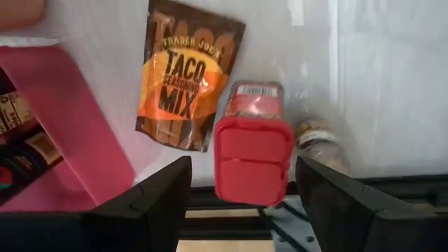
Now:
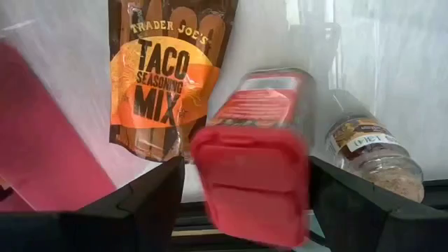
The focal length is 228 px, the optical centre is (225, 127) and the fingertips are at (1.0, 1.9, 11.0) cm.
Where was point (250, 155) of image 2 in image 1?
[258, 136]
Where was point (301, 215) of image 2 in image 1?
[283, 180]
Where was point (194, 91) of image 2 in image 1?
[208, 92]
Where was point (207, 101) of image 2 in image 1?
[217, 100]
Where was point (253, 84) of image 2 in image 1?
[246, 90]
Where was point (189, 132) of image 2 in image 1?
[201, 125]
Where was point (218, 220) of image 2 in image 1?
[220, 186]
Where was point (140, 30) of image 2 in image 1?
[169, 43]
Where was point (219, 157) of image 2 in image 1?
[236, 137]
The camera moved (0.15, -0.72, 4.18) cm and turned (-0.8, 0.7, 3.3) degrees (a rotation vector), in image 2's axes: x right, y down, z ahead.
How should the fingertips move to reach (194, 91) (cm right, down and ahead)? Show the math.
In image 1: (208, 92)
Lens distortion: small
Without the rotation = (208, 92) rotated by (0.8, -0.7, -3.3) degrees = (203, 90)
Shift in x = 203 − 194 = 9 px, too small to triangulate
Estimated depth ≈ 15.2 cm
Right of the camera = (x − centre x) × depth ÷ focal length = (194 − 225) × 15.2 ÷ 228 = -2.1 cm
Down from the camera = (y − centre y) × depth ÷ focal length = (91 − 127) × 15.2 ÷ 228 = -2.4 cm
From the fingertips = (right, down, depth) − fingertips = (-2.1, -2.4, 15.2) − (1.0, 1.9, 11.0) = (-3.1, -4.3, 4.2) cm
Between the fingers? no
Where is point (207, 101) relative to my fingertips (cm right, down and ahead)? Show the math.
In image 1: (217, 100)
Lens distortion: small
Without the rotation = (217, 100) rotated by (0.8, -0.7, -3.3) degrees = (213, 97)
Shift in x = 213 − 207 = 6 px, too small to triangulate
Estimated depth ≈ 16.2 cm
Right of the camera = (x − centre x) × depth ÷ focal length = (207 − 225) × 16.2 ÷ 228 = -1.3 cm
Down from the camera = (y − centre y) × depth ÷ focal length = (101 − 127) × 16.2 ÷ 228 = -1.8 cm
From the fingertips = (right, down, depth) − fingertips = (-1.3, -1.8, 16.2) − (1.0, 1.9, 11.0) = (-2.3, -3.7, 5.2) cm
Between the fingers? no
